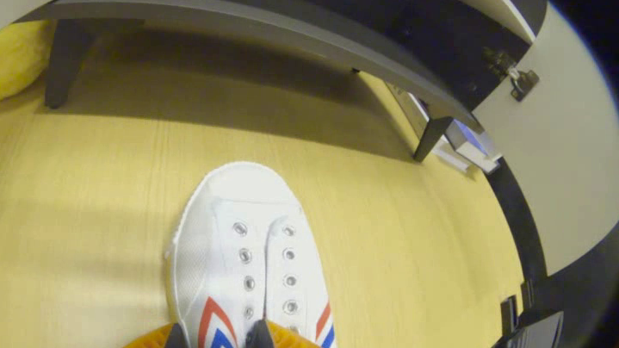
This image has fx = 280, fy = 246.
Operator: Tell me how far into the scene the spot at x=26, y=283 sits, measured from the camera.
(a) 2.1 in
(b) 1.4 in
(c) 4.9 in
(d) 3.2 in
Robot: (d)
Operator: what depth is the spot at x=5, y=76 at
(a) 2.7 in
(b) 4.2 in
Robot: (b)
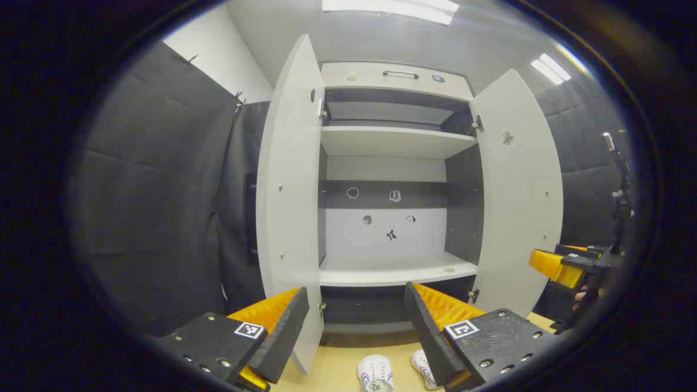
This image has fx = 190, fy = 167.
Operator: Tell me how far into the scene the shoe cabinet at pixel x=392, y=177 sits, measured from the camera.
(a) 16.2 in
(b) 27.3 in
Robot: (b)
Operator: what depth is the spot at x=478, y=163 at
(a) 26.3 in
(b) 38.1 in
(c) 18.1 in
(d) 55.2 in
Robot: (c)
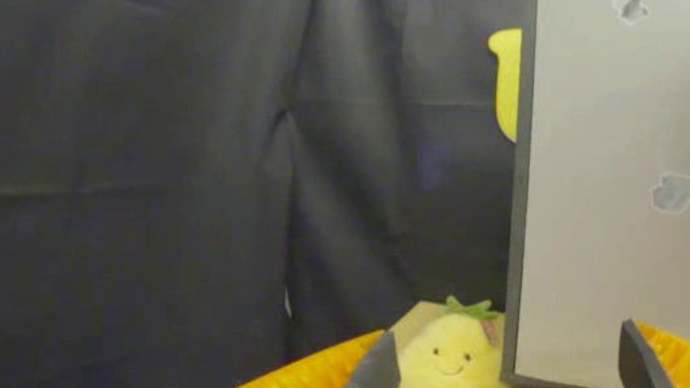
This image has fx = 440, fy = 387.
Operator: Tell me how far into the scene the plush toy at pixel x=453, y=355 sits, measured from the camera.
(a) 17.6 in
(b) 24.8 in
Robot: (b)
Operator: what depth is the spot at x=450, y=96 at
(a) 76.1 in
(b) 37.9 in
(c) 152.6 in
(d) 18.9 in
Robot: (b)
